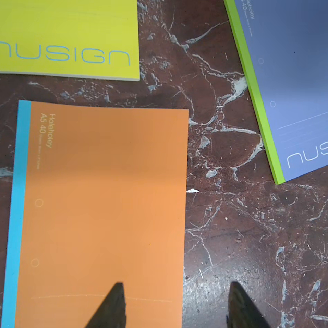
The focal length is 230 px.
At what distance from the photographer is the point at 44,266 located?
0.20 m

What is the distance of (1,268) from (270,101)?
305mm

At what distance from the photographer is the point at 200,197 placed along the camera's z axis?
24.0cm

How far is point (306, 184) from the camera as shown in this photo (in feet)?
0.88

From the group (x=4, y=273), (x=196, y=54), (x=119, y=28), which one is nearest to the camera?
(x=4, y=273)

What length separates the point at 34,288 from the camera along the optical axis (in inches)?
7.92

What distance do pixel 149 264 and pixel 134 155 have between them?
90 millimetres

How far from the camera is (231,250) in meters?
0.24

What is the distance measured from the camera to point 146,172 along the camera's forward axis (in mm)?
206

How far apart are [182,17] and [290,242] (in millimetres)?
263

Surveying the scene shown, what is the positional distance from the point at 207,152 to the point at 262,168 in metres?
0.07

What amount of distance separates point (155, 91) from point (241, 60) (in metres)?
0.11

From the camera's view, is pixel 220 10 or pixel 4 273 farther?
pixel 220 10

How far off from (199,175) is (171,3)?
17.2cm

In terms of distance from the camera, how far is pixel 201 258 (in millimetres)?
237

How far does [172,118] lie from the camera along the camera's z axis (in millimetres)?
205

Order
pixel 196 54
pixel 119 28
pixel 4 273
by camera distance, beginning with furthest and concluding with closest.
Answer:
pixel 196 54, pixel 119 28, pixel 4 273

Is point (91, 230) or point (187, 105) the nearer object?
point (91, 230)

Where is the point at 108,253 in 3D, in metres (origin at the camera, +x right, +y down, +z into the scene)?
(-0.048, 0.073, 0.206)

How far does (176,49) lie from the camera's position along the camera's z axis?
24.1 centimetres

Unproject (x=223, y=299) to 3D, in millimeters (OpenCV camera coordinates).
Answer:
(62, 132, 239)

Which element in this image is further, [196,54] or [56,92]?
[196,54]

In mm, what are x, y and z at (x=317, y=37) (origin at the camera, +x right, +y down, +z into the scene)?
(194, -149, 278)
